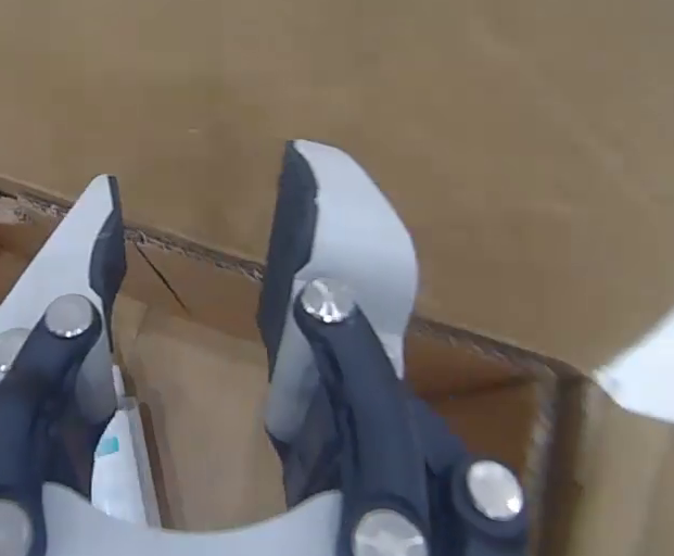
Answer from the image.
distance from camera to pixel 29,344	0.073 m.
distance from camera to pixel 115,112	0.137 m.
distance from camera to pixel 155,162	0.145 m.
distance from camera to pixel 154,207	0.168 m.
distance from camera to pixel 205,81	0.124 m.
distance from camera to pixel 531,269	0.159 m.
